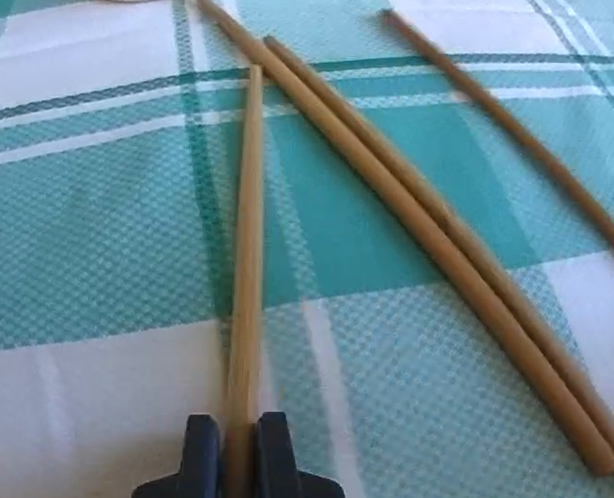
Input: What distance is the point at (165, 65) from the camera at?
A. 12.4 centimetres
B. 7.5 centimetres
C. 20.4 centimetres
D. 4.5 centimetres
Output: C
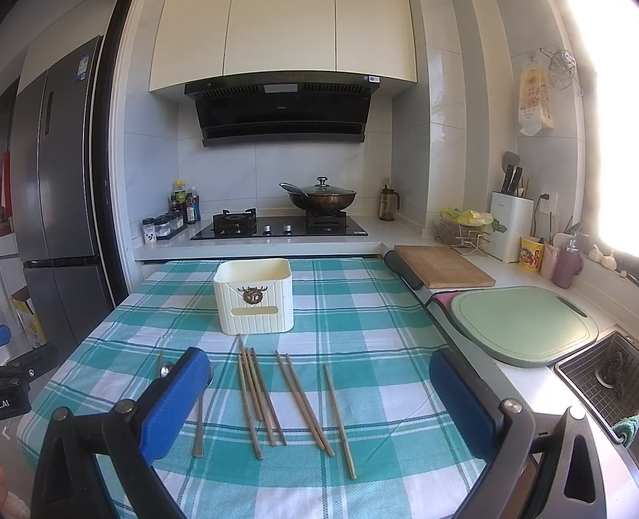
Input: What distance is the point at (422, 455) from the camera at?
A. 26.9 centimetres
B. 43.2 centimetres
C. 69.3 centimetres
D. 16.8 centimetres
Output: A
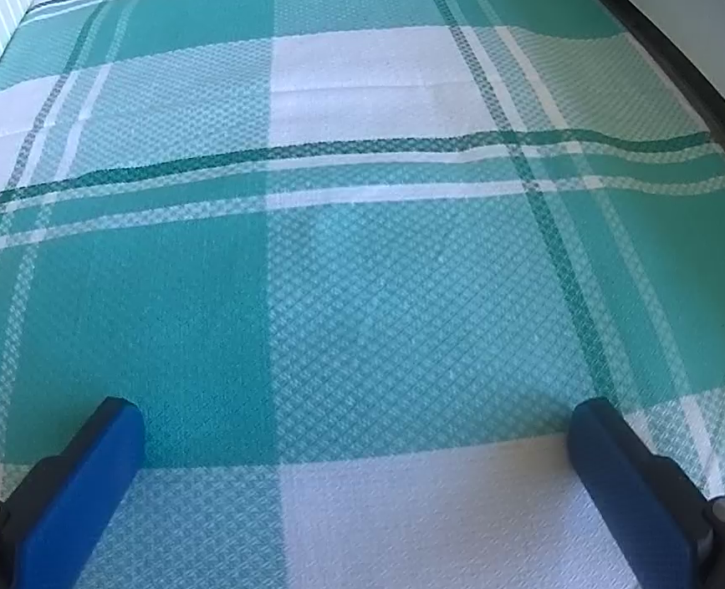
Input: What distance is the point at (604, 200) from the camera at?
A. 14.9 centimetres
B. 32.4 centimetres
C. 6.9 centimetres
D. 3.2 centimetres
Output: A
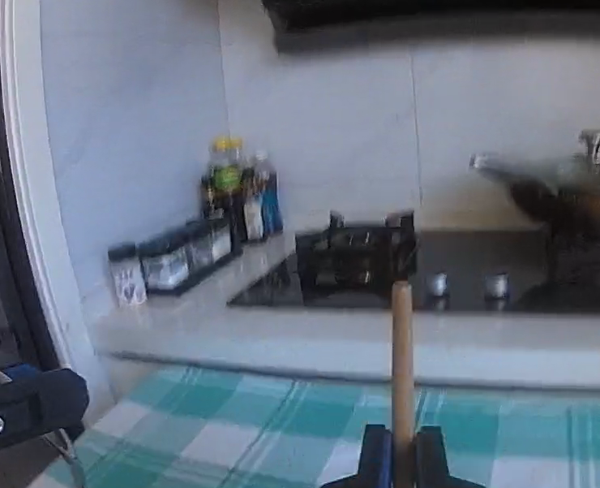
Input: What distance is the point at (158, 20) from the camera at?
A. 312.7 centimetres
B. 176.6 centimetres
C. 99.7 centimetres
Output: C
